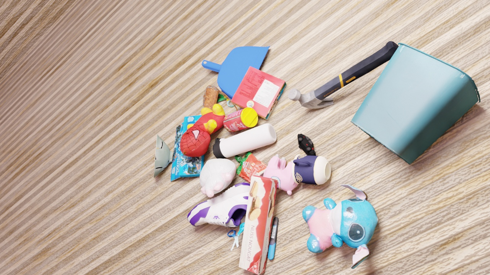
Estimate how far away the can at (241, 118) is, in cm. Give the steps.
Edge pixels: (223, 125), (257, 114)
True size across the view ≈ 12.3 cm
Size in the image = √((257 - 223)² + (125 - 114)²) = 36 px
Focal length ≈ 350 px
Depth = focal length · true size / size in the image = 350 · 12.3 / 36 = 119.6 cm
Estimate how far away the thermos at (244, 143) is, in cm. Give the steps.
Edge pixels: (212, 151), (275, 131)
True size across the view ≈ 22.4 cm
Size in the image = √((275 - 212)² + (151 - 131)²) = 66 px
Depth = focal length · true size / size in the image = 350 · 22.4 / 66 = 118.8 cm
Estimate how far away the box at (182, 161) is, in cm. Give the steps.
Edge pixels: (191, 116), (186, 177)
True size across the view ≈ 23.6 cm
Size in the image = √((191 - 186)² + (177 - 116)²) = 61 px
Depth = focal length · true size / size in the image = 350 · 23.6 / 61 = 135.4 cm
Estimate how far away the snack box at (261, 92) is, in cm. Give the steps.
Edge pixels: (279, 78), (259, 116)
True size across the view ≈ 14.9 cm
Size in the image = √((279 - 259)² + (116 - 78)²) = 43 px
Depth = focal length · true size / size in the image = 350 · 14.9 / 43 = 121.3 cm
